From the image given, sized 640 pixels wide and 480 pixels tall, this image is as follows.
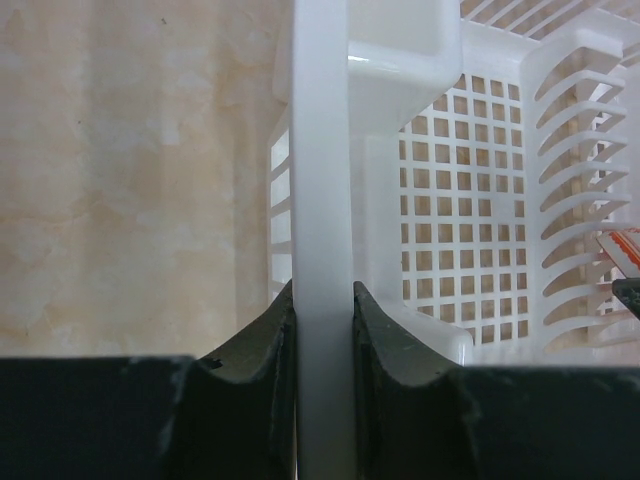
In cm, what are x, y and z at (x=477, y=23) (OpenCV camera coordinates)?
(11.4, -16.3, 29.0)

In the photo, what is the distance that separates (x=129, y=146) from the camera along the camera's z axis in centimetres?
21.9

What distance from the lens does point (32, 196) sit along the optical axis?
200 millimetres

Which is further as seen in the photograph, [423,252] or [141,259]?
[423,252]

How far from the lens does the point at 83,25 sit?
0.698ft

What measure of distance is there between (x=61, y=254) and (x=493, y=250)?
0.289 meters

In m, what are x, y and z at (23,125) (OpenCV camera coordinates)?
(-0.156, -0.060, 0.200)

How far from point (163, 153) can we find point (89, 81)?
53mm

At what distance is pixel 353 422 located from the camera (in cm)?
10.8

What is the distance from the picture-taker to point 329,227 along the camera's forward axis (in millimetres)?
111

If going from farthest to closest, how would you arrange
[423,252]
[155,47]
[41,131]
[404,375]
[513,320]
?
[513,320]
[423,252]
[155,47]
[41,131]
[404,375]

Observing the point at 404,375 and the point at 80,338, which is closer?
the point at 404,375

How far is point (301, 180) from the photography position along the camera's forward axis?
110mm

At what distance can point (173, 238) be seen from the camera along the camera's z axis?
226 mm

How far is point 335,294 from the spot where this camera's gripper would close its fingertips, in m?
0.039

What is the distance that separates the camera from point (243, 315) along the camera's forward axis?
9.46 inches

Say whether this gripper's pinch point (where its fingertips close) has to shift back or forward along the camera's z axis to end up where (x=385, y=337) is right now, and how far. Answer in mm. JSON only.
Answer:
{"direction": "back", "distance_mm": 58}

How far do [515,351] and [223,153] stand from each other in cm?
26.5

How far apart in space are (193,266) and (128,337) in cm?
5.2

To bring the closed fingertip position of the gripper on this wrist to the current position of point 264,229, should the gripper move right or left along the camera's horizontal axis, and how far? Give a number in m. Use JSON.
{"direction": "left", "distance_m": 0.039}

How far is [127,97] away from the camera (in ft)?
0.721

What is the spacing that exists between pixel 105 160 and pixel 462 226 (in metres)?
0.241

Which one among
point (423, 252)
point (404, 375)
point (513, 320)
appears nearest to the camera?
point (404, 375)

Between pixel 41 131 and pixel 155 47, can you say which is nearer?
pixel 41 131

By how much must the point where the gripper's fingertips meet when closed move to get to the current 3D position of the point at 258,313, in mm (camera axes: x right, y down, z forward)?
(-43, 26, 95)

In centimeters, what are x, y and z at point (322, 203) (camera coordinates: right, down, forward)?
(-0.1, -1.1, 11.1)

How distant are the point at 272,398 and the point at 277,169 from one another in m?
0.181
